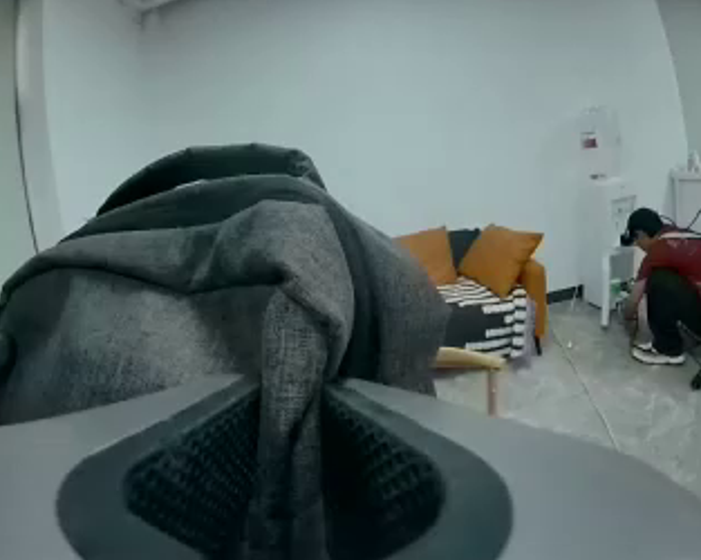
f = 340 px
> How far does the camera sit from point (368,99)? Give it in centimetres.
Approximately 250.4 centimetres.
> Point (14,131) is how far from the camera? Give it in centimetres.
Approximately 132.4 centimetres.
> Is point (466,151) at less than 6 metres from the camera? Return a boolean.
True
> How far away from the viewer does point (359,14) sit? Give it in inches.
Approximately 89.7 inches.
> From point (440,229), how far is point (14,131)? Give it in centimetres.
Approximately 310.9 centimetres.
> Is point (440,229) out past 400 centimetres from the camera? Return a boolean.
False
